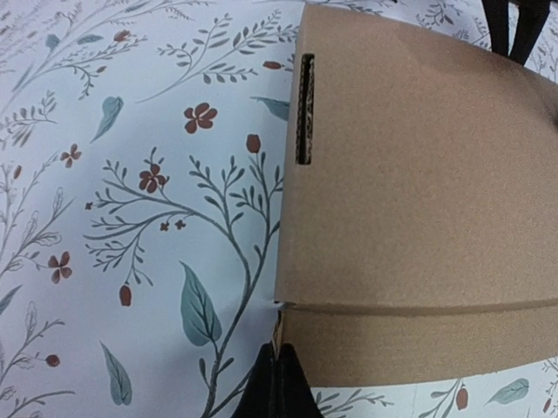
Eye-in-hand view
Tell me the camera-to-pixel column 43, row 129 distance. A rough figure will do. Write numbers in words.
thirteen centimetres
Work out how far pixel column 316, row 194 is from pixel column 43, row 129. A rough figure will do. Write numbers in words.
fifteen centimetres
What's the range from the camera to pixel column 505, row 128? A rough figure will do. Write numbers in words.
ten centimetres
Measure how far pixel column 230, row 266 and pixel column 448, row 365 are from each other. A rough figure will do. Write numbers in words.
ten centimetres
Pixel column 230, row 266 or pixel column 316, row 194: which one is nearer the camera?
pixel column 316, row 194
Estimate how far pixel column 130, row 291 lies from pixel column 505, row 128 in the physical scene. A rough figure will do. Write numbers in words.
seventeen centimetres
